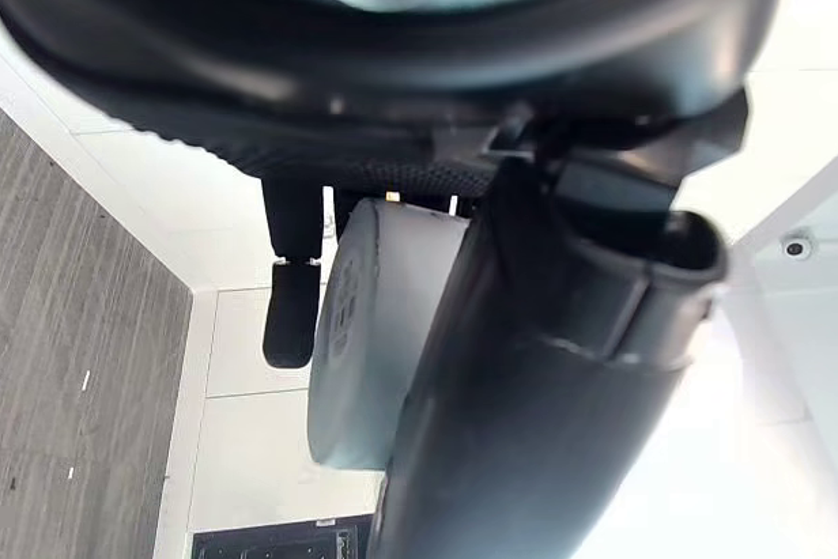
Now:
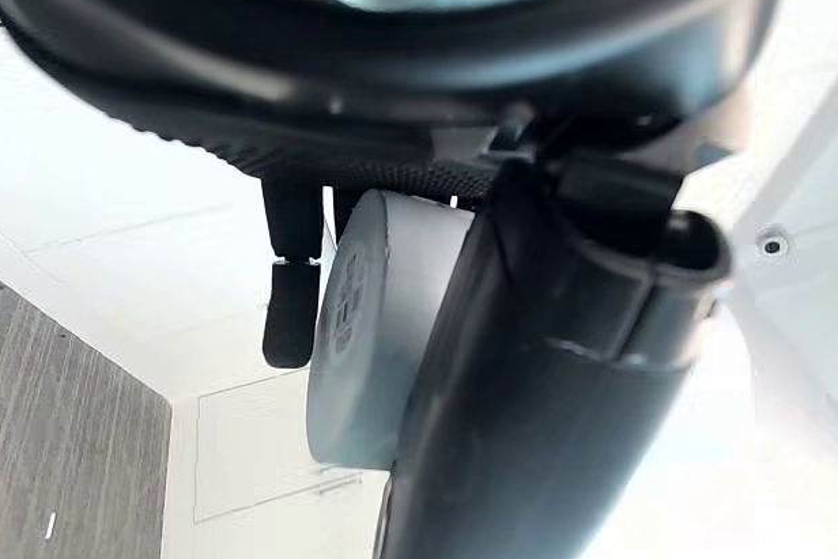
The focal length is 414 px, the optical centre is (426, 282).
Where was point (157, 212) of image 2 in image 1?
hidden
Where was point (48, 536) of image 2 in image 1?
[83, 388]
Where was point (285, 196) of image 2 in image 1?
on the gripper
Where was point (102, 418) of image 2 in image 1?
[133, 295]
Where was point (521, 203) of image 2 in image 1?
on the gripper
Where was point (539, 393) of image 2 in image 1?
on the gripper
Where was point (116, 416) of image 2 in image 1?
[144, 296]
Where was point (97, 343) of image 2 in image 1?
[132, 228]
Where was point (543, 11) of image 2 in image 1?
on the gripper
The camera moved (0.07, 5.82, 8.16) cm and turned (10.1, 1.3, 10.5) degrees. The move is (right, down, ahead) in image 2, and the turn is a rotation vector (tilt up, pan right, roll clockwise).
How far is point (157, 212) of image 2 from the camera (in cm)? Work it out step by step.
Match in image 1: hidden, so can't triangulate
Estimated depth ≈ 96.8 cm
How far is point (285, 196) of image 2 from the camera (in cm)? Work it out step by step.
Match in image 1: it moves with the camera, so can't triangulate
Estimated depth ≈ 13.3 cm
